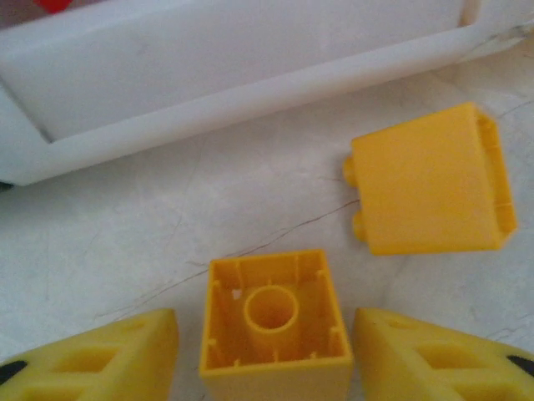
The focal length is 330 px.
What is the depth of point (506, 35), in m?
0.062
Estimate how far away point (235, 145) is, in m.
0.100
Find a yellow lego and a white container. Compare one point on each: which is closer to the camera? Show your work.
Yellow lego: pixel (275, 342), depth ≈ 7.7 cm
White container: pixel (106, 79), depth ≈ 5.6 cm
Comparison: 5.6 < 7.7
Closer: white container
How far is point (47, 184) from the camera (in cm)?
10.0
